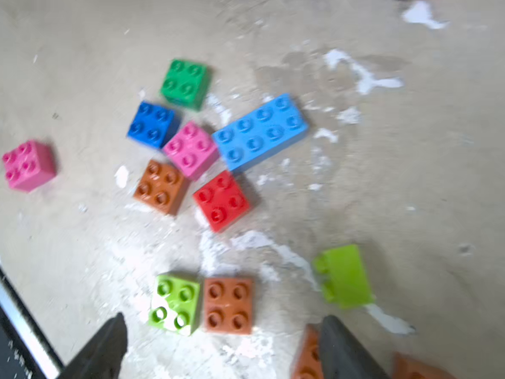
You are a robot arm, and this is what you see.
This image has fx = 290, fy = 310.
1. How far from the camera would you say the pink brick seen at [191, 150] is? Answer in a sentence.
The depth is 22.0 cm.
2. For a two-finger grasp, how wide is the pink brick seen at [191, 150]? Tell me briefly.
Roughly 3.5 cm.
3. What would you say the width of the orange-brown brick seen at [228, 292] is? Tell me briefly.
About 3.2 cm, judging by the image.
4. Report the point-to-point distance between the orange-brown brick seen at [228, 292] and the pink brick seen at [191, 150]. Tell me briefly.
Somewhere around 9.8 cm.
